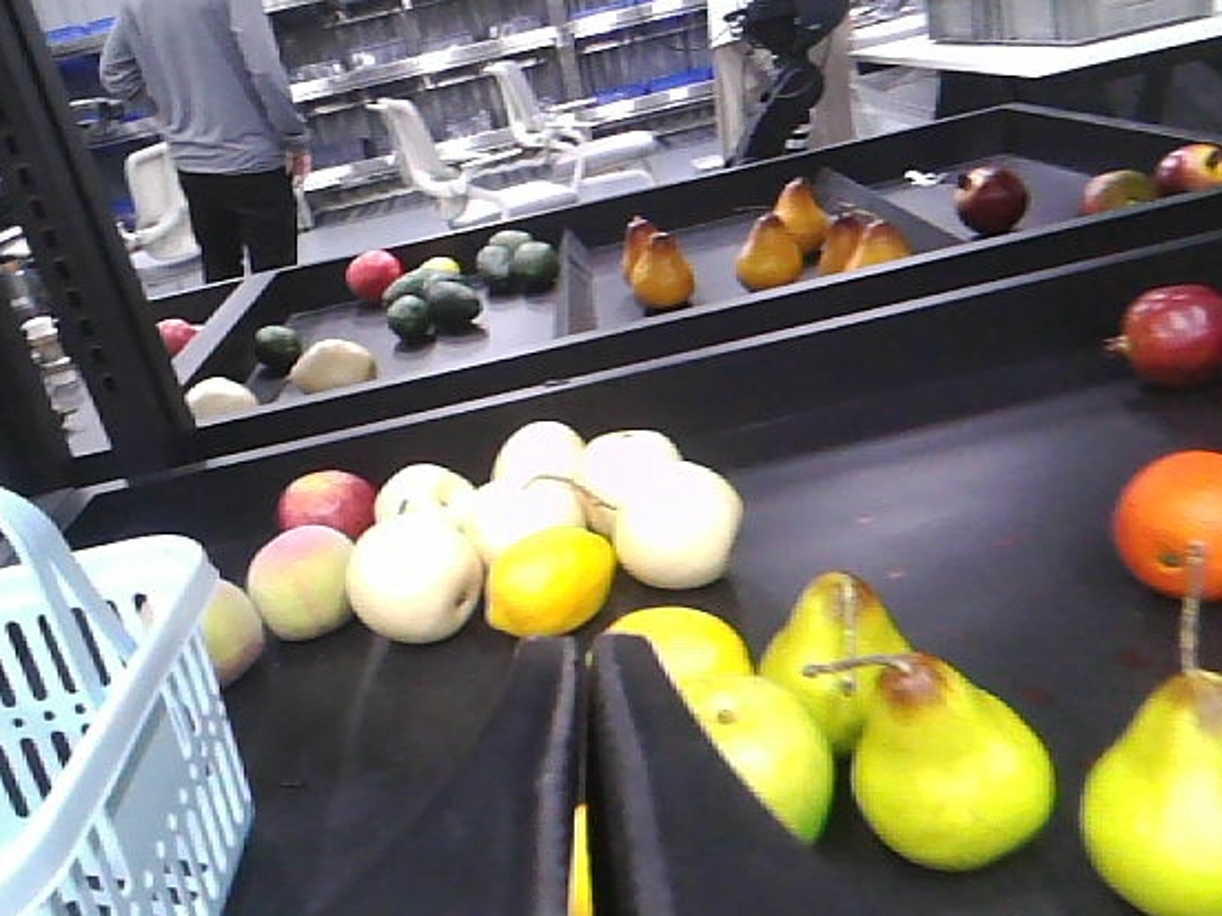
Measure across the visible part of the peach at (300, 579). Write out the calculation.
Actual size ~ 7.8 cm
Opposite edges: (300, 526), (300, 639)
Apparent size = 639 - 526 = 113 px
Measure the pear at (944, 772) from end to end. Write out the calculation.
Actual size ~ 7.2 cm
Opposite edges: (893, 847), (997, 698)
Apparent size = sqrt((997 - 893)**2 + (847 - 698)**2) = 182 px
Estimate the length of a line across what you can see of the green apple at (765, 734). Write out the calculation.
Actual size ~ 7.3 cm
Opposite edges: (717, 674), (826, 812)
Apparent size = sqrt((826 - 717)**2 + (812 - 674)**2) = 176 px
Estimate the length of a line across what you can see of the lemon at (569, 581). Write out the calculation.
Actual size ~ 7.7 cm
Opposite edges: (489, 581), (613, 581)
Apparent size = 613 - 489 = 124 px
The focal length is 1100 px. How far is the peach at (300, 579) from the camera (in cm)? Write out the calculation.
Depth = focal length * actual size / apparent size = 1100 * 7.8 / 113 = 75.9 cm
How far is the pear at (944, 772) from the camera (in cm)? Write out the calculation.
Depth = focal length * actual size / apparent size = 1100 * 7.2 / 182 = 43.5 cm
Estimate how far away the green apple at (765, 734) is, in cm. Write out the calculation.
Depth = focal length * actual size / apparent size = 1100 * 7.3 / 176 = 45.6 cm
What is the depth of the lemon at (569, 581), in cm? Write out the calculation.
Depth = focal length * actual size / apparent size = 1100 * 7.7 / 124 = 68.3 cm
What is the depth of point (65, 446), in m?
1.010
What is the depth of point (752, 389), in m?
0.918
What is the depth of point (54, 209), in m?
0.866
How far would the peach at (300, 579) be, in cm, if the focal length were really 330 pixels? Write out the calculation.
Depth = focal length * actual size / apparent size = 330 * 7.8 / 113 = 22.8 cm
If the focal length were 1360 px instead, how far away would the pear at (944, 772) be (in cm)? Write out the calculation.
Depth = focal length * actual size / apparent size = 1360 * 7.2 / 182 = 53.8 cm
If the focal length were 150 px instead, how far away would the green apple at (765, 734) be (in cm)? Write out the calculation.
Depth = focal length * actual size / apparent size = 150 * 7.3 / 176 = 6.2 cm
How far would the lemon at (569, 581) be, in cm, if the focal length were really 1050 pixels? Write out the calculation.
Depth = focal length * actual size / apparent size = 1050 * 7.7 / 124 = 65.2 cm
